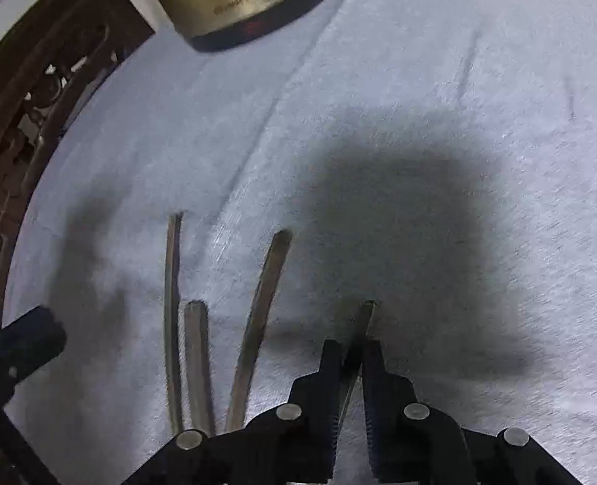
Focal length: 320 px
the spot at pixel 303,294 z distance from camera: 14.1 centimetres
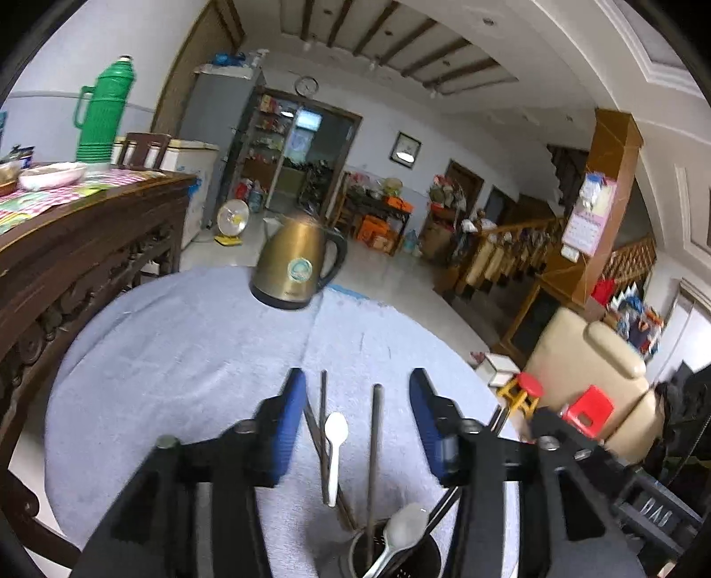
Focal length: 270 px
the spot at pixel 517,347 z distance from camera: 206.2 centimetres
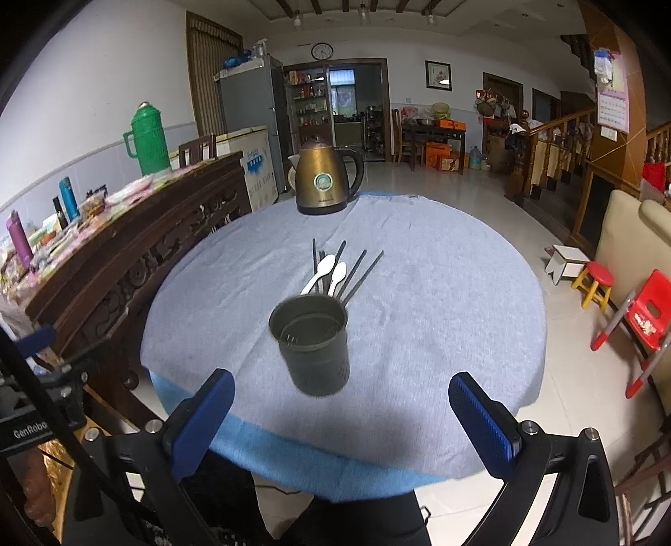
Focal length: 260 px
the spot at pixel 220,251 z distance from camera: 59.8 centimetres
